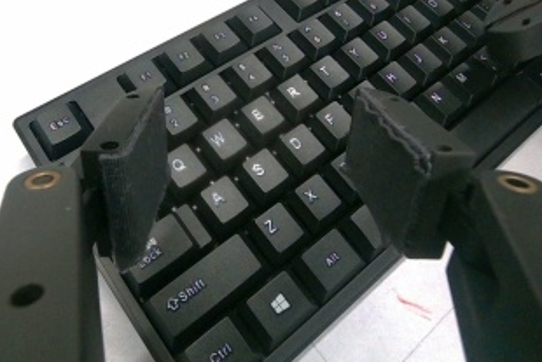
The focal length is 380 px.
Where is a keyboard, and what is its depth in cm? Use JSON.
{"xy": [270, 252], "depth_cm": 13.0}
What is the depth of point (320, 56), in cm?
17.1
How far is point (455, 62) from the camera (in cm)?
17.6
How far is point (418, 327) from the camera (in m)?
0.14
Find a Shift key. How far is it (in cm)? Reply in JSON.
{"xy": [182, 308], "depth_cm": 11.9}
